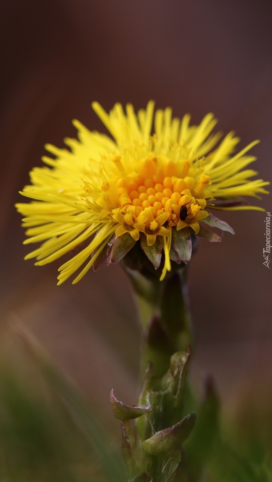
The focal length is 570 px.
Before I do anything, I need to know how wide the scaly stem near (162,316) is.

6 mm.

